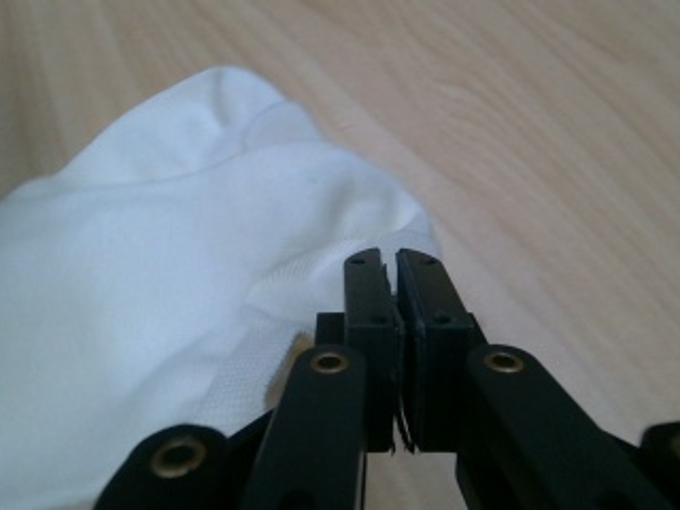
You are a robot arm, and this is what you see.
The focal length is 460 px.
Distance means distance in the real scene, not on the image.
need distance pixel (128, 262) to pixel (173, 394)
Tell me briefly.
Straight-line distance, pixel (128, 262) to pixel (173, 394): 37 mm.
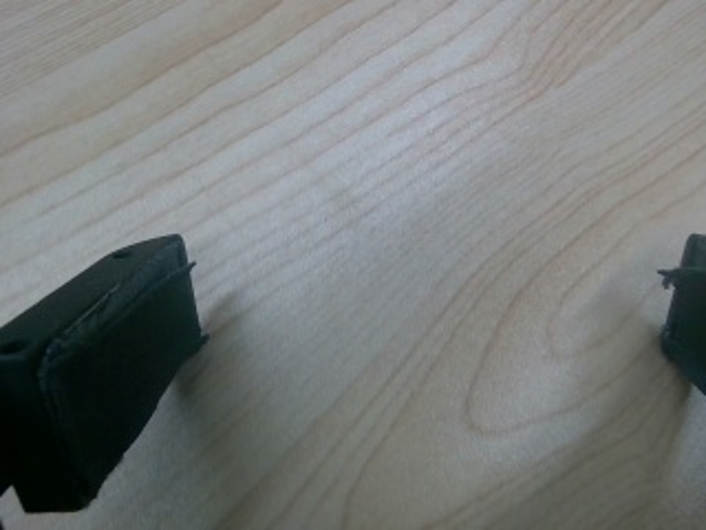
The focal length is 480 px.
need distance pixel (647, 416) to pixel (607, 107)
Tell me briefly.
Straight-line distance, pixel (647, 416) to pixel (607, 107): 72 mm.
